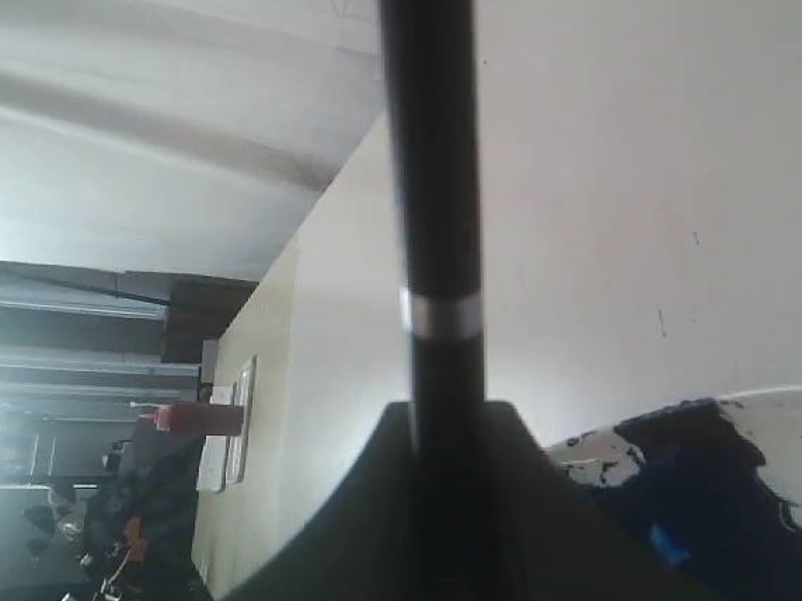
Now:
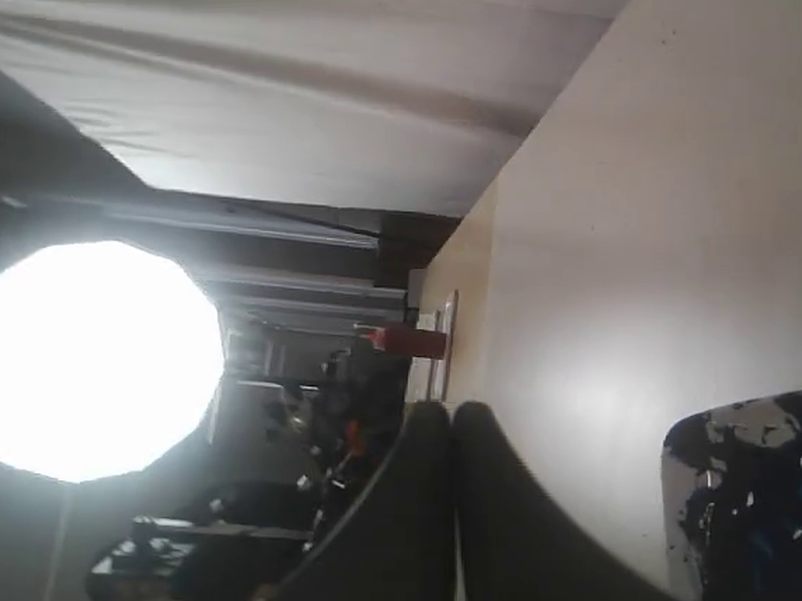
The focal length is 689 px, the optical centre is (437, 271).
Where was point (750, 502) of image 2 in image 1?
hidden
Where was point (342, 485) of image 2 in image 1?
[117, 599]
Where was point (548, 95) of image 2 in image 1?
[350, 148]
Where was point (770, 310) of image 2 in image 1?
[597, 331]
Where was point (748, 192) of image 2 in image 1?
[565, 209]
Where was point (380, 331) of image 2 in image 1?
[164, 408]
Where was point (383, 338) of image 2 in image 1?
[168, 416]
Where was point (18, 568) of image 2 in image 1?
out of view
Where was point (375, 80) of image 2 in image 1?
[157, 121]
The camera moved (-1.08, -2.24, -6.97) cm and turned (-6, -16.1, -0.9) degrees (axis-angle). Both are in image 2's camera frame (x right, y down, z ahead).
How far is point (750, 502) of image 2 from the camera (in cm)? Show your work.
Same point in image 1: hidden, so can't triangulate
Estimated depth ≈ 34.6 cm
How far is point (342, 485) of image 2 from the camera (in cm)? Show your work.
Same point in image 1: (117, 599)
Lens distortion: small
Without the rotation = (117, 599) rotated by (6, 16.1, 0.9) degrees = (334, 489)
Parallax in x = 334 - 342 = -8 px, too small to triangulate
Estimated depth ≈ 147.6 cm
